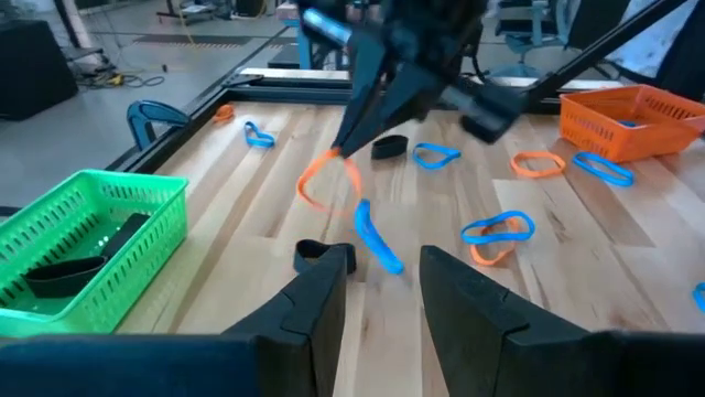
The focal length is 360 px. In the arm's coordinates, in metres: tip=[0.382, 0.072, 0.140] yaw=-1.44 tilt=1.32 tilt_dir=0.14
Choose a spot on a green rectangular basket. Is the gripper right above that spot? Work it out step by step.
Green rectangular basket: pixel (84, 238)
Going straight down, the gripper lands: below the picture
Offset right in the picture ≈ -0.266 m
Offset up in the picture ≈ 0.170 m
Picture right, in the arm's axes = (cos(yaw), sin(yaw)) = (cos(-1.44), sin(-1.44)) = (0.130, -0.991)
Picture up, in the arm's axes = (-sin(yaw), cos(yaw)) = (0.991, 0.130)
Move = offset right × picture right + offset up × picture up = -0.266 × (0.130, -0.991) + 0.170 × (0.991, 0.130) = (0.134, 0.286) m
New position = tip + move = (0.382, 0.072) + (0.134, 0.286) = (0.516, 0.358) m
Length of the move = √(0.134² + 0.286²) = 0.316 m
Lined up (within 0.02 m)? 0.316 ≥ 0.02, so no
